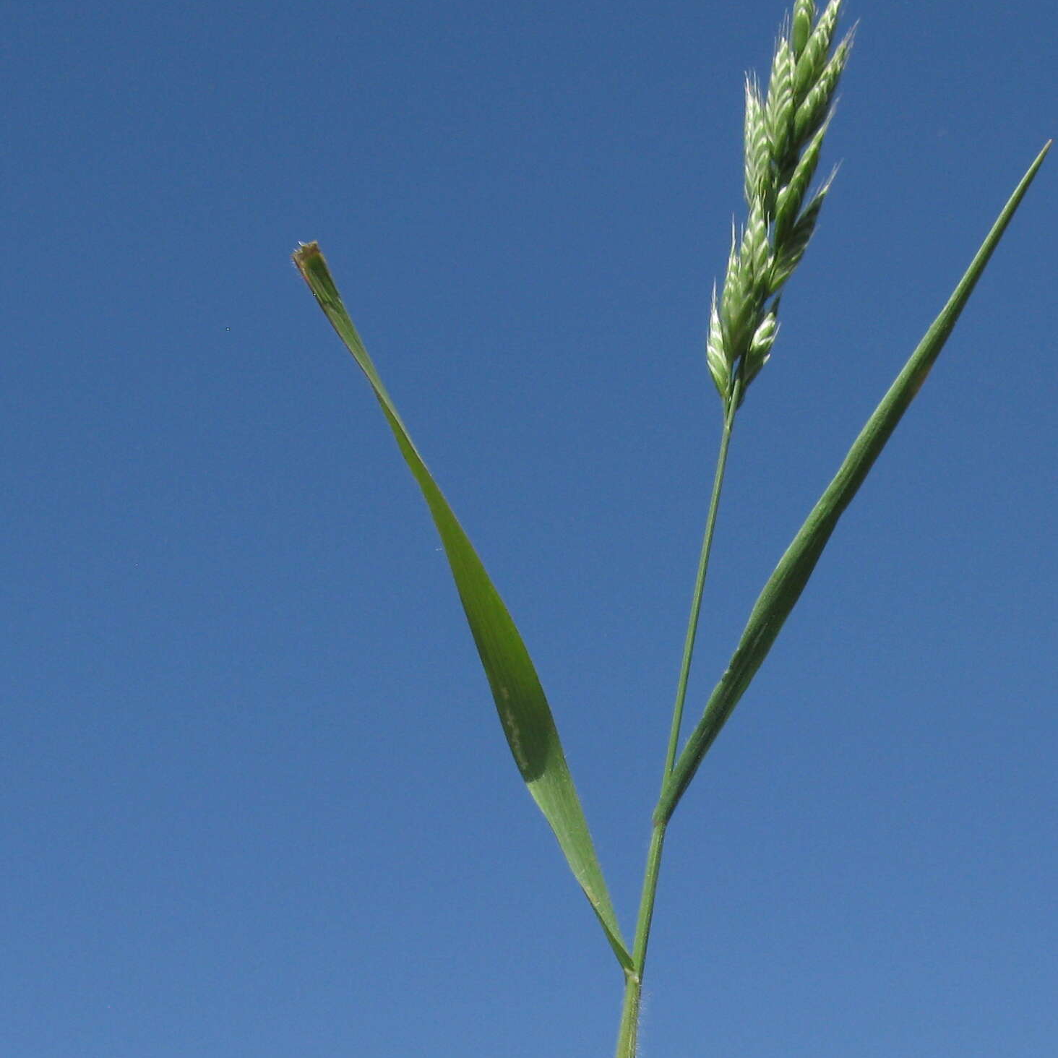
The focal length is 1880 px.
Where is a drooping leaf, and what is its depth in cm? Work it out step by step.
Pixel: (488, 633)
Edges: (310, 243), (627, 967)
Size in pixels = √((627 - 310)² + (967 - 243)²) = 790 px
Physical size ≈ 8.9 cm
Depth = focal length × physical size / size in pixels = 1880 × 8.9 / 790 = 21.2 cm
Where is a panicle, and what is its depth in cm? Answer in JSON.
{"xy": [775, 184], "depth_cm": 21.4}
